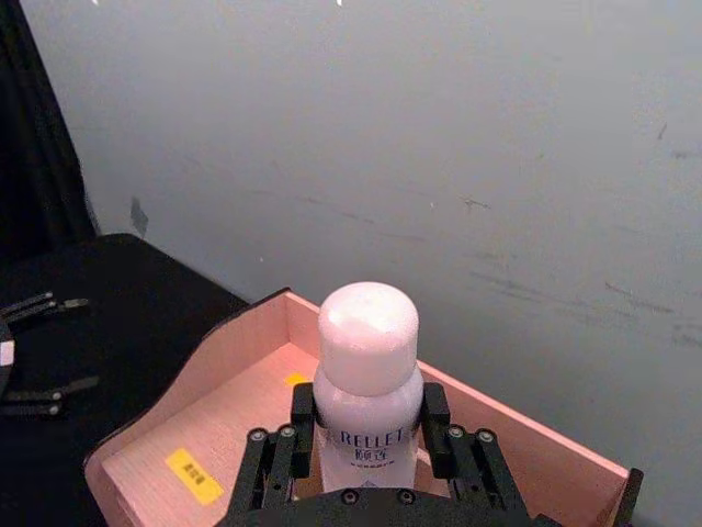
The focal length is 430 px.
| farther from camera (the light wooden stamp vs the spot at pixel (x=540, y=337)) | not in view |
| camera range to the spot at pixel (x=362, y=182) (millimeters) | 395 |
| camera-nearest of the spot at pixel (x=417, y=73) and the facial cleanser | facial cleanser |
